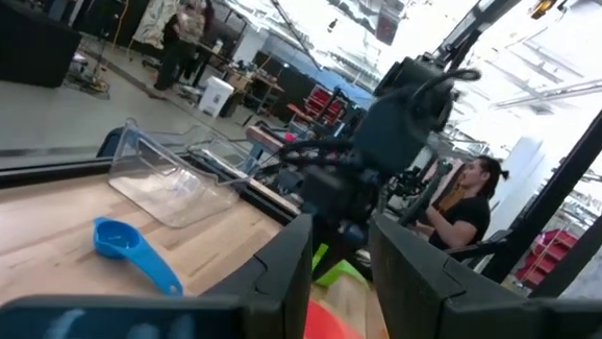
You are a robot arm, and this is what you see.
Check if the surface at (270, 78) is closer to camera than the surface at (403, 249). True or false?
Answer: False.
Check if the surface at (360, 92) is closer to camera than the surface at (126, 116). True or false?
Answer: False.
Check if the surface at (354, 260) is closer to camera than the surface at (301, 290). True or false?
Answer: False.
